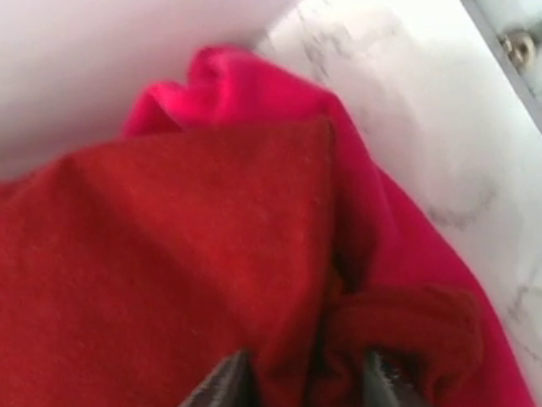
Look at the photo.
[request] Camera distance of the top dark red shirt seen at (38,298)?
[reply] Approximately 6.4 inches.
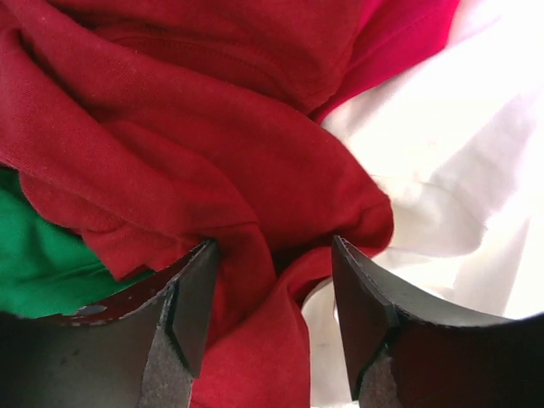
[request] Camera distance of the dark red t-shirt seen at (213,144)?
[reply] Approximately 5.4 inches.
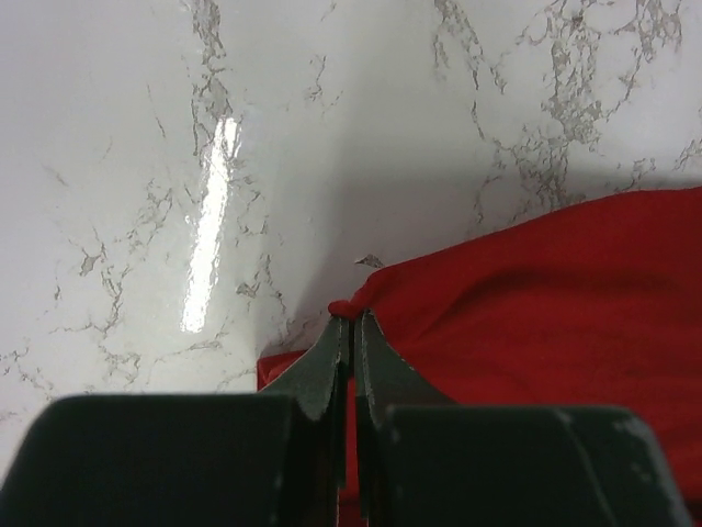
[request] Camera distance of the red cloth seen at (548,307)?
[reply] Approximately 8.7 inches.
